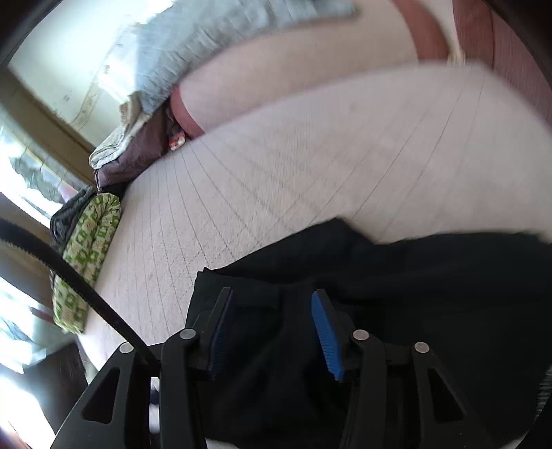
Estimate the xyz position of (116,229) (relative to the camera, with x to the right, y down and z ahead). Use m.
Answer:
(-0.498, -0.024, 0.542)

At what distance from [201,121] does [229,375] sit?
606 millimetres

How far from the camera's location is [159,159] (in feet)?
1.98

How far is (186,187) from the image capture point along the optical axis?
375 millimetres

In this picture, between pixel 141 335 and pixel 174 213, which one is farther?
pixel 174 213

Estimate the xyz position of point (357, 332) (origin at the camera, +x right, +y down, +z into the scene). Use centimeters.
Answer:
(3.4, 3.9, 7.5)

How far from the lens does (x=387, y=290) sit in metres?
0.12

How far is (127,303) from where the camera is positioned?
301 millimetres

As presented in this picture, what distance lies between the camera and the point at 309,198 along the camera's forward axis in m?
0.21

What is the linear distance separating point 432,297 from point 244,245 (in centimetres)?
18.2

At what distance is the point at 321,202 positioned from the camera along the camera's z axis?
200mm

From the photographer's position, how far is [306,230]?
182 mm

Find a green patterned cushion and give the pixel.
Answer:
(86, 255)

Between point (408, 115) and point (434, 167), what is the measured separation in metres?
0.10

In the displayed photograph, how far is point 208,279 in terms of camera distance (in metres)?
0.20

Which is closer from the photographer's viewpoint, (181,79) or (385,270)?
(385,270)

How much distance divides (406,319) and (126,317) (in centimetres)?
39.0

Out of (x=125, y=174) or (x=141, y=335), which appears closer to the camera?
(x=141, y=335)
